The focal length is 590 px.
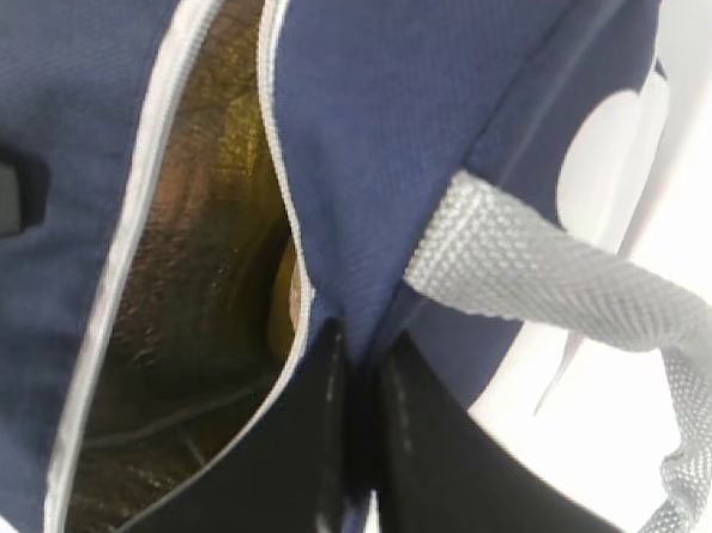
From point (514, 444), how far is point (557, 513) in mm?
268

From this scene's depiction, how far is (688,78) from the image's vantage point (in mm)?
279

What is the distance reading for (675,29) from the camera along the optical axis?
283 millimetres

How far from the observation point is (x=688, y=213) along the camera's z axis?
0.909 feet

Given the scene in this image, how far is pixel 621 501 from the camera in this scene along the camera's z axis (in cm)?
28.8

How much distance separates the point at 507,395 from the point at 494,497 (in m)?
0.261

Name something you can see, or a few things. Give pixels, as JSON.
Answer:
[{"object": "grey strap", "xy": [555, 272]}, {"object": "zipper", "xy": [294, 217]}]

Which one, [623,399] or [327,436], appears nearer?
[327,436]

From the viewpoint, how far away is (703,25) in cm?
27.7

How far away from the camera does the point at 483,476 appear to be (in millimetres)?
69

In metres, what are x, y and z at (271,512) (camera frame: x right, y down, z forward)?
(-0.009, 0.025, 0.062)

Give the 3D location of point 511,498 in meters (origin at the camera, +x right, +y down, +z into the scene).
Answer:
(0.017, 0.025, 0.064)

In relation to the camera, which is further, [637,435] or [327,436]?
[637,435]

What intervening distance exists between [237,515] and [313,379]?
3.3cm

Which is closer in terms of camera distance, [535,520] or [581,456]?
[535,520]

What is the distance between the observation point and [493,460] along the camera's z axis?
0.239ft

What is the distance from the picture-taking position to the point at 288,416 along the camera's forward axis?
0.084 m

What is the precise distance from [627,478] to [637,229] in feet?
0.393
